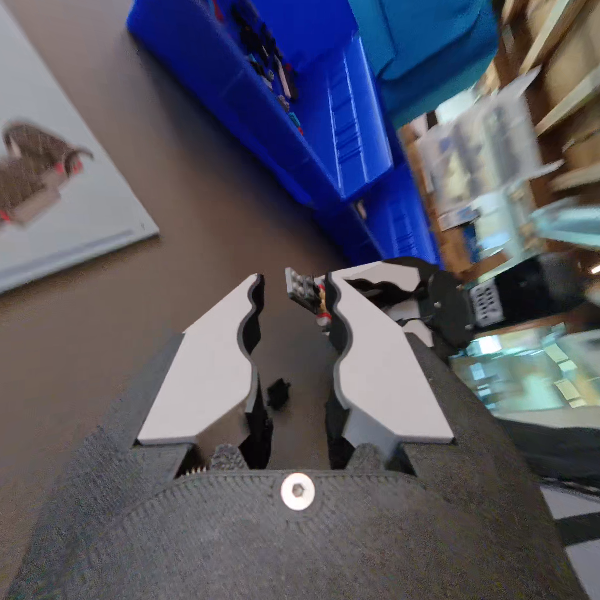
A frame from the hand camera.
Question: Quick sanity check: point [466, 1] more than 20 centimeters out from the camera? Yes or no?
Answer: Yes

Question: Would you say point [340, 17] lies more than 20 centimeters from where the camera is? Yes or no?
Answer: Yes

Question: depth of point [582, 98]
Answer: 410.4 centimeters

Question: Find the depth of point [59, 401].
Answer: 9.6 centimeters

